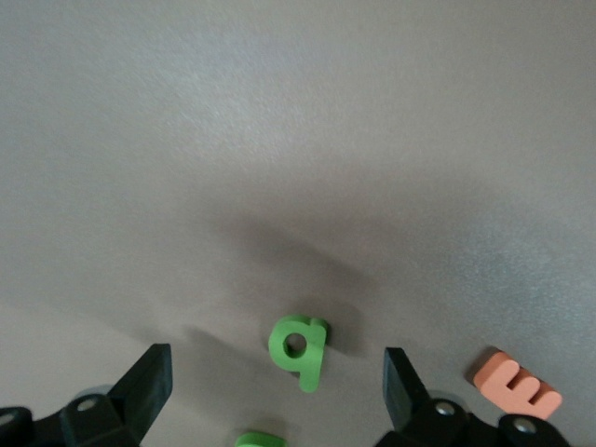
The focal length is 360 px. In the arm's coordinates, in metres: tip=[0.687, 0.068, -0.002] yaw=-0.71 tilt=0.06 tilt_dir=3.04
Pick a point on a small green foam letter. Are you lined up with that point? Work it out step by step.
Small green foam letter: at (304, 362)
Spot straight below the gripper: (278, 363)
Offset right in the image ≈ 0.012 m
Offset up in the image ≈ 0.003 m
Image right, in the arm's axes = (cos(yaw), sin(yaw)) = (cos(-0.71), sin(-0.71)) = (0.758, -0.652)
Image up, in the arm's axes = (-sin(yaw), cos(yaw)) = (0.652, 0.758)
Move = offset right · image right + offset up · image up = 0.012 · (0.758, -0.652) + 0.003 · (0.652, 0.758) = (0.011, -0.006) m
Target = tip + move = (0.687, 0.068) + (0.011, -0.006) = (0.698, 0.062) m
Length of the move = √(0.011² + (-0.006)²) = 0.013 m
Lined up (within 0.02 m)? 0.013 < 0.02, so yes
